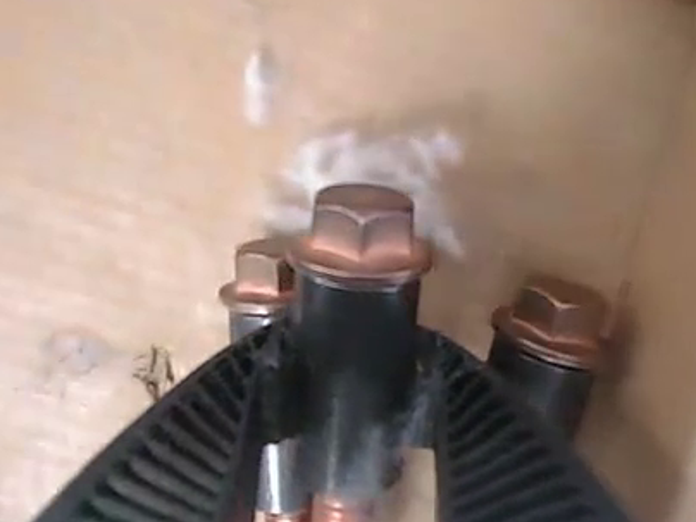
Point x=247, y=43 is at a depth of 14 centimetres.
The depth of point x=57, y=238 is 15 centimetres.
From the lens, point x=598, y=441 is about 13 centimetres away.
